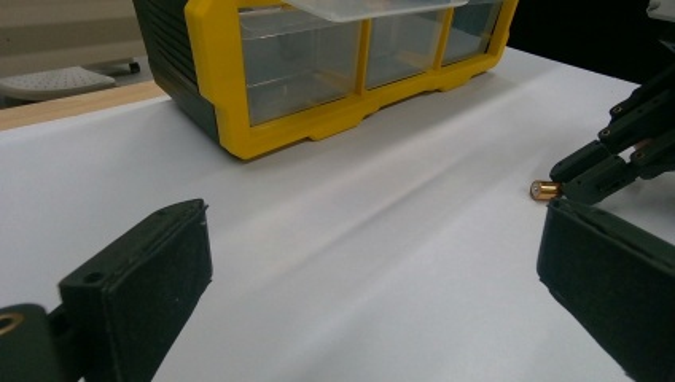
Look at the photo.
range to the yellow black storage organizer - 24.4 centimeters
